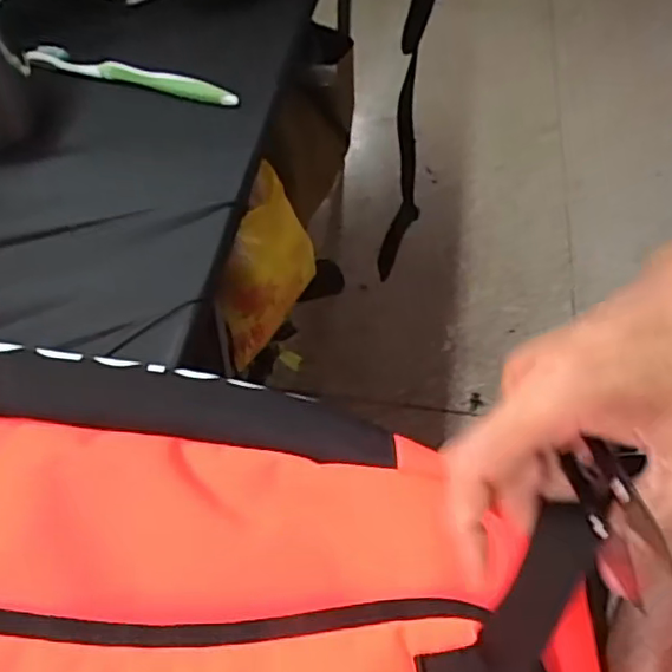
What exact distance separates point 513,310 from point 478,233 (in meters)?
0.25

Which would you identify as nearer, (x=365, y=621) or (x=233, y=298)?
(x=365, y=621)

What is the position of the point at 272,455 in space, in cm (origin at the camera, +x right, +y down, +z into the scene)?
(-3.1, 5.8, 33.3)

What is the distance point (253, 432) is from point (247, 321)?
1.563 ft

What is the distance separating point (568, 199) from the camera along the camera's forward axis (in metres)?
1.75

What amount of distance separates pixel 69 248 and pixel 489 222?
1342 millimetres

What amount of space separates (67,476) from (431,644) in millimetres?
177

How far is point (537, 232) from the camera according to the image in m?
1.66

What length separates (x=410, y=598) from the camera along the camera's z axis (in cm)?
28.6

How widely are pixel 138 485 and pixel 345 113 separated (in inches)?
34.80

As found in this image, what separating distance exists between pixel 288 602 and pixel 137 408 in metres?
0.12

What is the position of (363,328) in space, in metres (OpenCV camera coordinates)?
(0.052, -0.012, 1.398)

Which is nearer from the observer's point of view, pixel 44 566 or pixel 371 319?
pixel 44 566

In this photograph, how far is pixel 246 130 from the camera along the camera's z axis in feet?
1.76

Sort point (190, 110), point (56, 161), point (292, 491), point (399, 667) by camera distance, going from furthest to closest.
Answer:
point (190, 110) → point (56, 161) → point (292, 491) → point (399, 667)

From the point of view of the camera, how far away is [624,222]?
68.24 inches

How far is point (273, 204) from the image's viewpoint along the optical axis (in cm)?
74.5

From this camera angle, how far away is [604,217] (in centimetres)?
171.1

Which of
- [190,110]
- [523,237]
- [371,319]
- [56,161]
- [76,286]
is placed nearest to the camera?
[76,286]

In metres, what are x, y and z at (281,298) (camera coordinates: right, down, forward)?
(-0.065, -0.043, 0.828)

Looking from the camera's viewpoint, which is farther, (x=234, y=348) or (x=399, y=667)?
(x=234, y=348)

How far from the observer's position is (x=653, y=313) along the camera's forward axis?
0.819ft

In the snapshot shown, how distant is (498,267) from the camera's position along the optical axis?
1.58 metres
